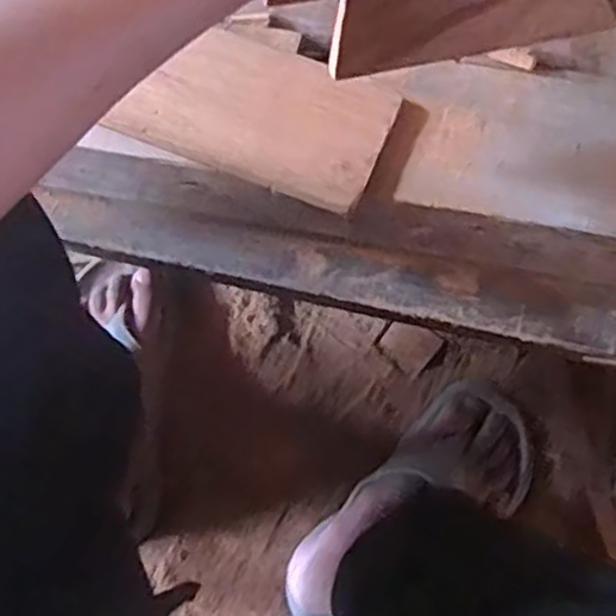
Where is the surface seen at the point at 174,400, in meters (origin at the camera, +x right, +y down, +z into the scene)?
(-0.134, 0.088, 0.820)

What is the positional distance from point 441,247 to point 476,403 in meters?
0.314

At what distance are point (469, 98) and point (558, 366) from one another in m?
0.347

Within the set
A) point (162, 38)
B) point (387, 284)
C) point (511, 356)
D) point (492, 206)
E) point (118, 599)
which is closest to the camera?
point (162, 38)

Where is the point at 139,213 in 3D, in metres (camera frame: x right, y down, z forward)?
(-0.114, -0.066, 0.534)

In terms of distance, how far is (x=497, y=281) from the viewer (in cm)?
51.3

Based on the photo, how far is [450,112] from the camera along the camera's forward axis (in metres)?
0.518

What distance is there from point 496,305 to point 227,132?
0.206 m

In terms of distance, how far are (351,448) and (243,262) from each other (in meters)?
0.348

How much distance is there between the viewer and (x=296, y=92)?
51.4 centimetres

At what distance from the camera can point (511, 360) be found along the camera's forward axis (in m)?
0.797

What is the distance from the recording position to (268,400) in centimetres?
82.9

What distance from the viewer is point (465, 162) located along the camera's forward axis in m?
0.499

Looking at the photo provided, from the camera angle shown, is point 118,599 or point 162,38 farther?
point 118,599

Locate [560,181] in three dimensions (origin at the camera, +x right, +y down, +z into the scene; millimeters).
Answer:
(159, -81, 497)

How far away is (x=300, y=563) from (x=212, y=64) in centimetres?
46.9

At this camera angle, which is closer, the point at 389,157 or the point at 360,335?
the point at 389,157

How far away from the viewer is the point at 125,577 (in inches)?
25.80

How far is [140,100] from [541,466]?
1.728ft

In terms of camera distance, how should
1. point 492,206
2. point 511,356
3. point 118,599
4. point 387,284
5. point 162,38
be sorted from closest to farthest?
point 162,38
point 492,206
point 387,284
point 118,599
point 511,356

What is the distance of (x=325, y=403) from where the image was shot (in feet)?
2.732

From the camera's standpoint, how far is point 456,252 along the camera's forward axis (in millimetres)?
509

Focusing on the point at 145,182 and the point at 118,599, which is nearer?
the point at 145,182
